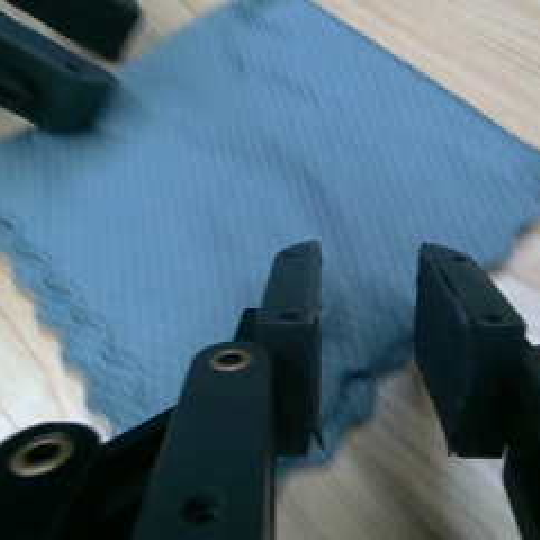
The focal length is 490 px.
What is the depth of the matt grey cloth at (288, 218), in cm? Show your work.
True span ≈ 12.7 cm
Endpoints: (63, 355), (471, 108)
Apparent span = √((471 − 63)² + (355 − 108)²) = 477 px
Depth = focal length × true span ÷ apparent span = 490 × 12.7 ÷ 477 = 13.0 cm
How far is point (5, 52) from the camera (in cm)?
12.1
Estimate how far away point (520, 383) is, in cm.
6.7
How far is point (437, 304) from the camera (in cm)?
8.2
